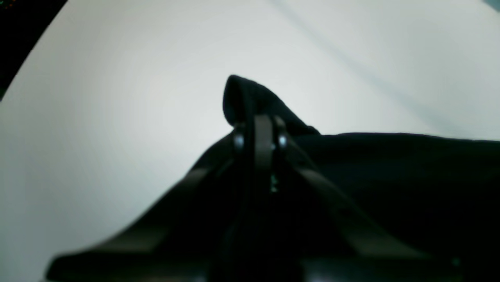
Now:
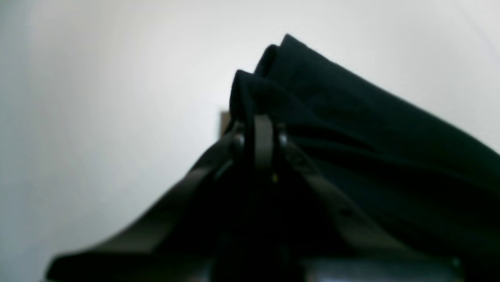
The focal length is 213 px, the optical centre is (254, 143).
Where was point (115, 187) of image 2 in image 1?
out of view
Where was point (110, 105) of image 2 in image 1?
out of view
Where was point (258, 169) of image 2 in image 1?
moved
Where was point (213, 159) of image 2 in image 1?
on the gripper
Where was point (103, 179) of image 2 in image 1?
out of view
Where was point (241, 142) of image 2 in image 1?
on the gripper
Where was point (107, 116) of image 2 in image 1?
out of view
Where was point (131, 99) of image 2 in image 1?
out of view
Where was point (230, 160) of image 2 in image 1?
on the gripper
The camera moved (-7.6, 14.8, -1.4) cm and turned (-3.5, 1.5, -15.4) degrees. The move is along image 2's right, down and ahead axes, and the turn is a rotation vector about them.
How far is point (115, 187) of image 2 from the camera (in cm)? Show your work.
Same point in image 1: out of view, so can't triangulate
Estimated depth ≈ 13.3 cm
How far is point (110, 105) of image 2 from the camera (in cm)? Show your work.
Same point in image 1: out of view, so can't triangulate
Estimated depth ≈ 14.7 cm
